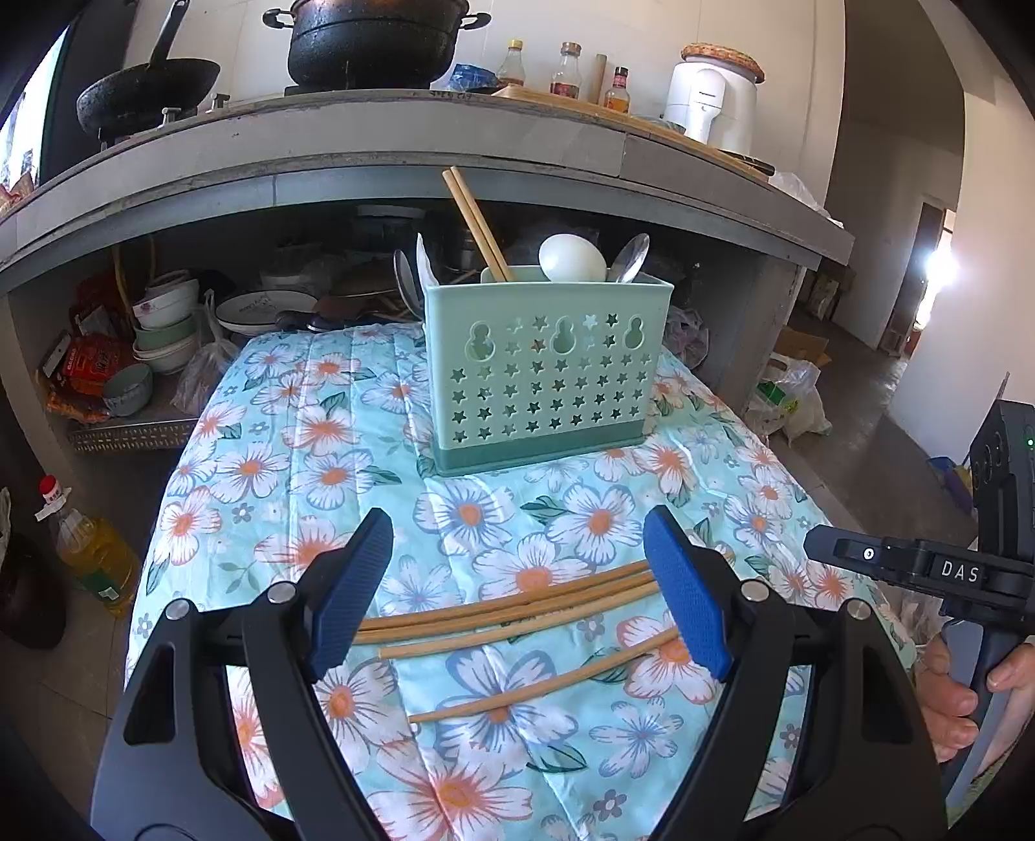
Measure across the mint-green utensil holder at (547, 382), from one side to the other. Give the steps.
Physical size ≈ 15.3 cm
Opposite edges: (539, 268), (565, 455)
Size in the image = √((565 − 539)² + (455 − 268)²) = 189 px
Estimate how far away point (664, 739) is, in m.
0.142
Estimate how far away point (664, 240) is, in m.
0.776
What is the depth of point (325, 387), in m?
0.357
